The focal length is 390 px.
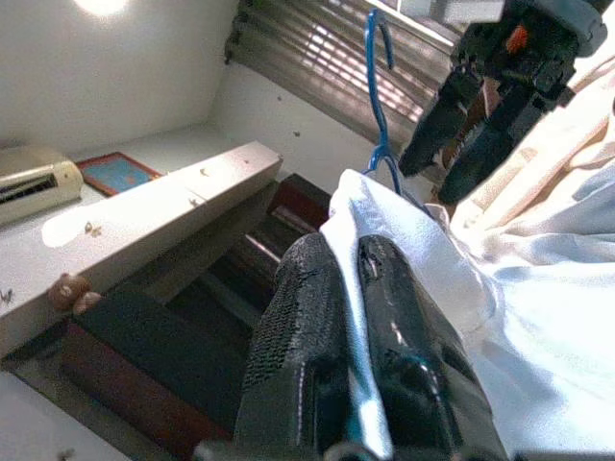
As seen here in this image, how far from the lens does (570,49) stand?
200 millimetres

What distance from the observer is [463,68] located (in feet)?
0.757

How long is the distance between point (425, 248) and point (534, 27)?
16.9cm

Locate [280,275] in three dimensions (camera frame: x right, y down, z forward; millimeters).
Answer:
(-6, 9, 74)

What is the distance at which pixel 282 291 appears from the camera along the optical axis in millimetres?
68

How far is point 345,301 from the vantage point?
0.068m

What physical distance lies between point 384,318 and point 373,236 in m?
0.024

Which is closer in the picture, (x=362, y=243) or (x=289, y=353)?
(x=289, y=353)

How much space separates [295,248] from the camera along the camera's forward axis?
7.9 centimetres

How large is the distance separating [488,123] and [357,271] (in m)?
0.198

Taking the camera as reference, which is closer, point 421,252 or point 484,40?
point 421,252

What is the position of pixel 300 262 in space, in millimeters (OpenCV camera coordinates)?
(-3, 6, 73)

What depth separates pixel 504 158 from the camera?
0.758ft

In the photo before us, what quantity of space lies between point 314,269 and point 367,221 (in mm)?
34

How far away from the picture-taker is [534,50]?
208mm

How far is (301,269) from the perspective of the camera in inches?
2.78

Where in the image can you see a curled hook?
(377, 57)

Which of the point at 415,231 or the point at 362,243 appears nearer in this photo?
the point at 362,243
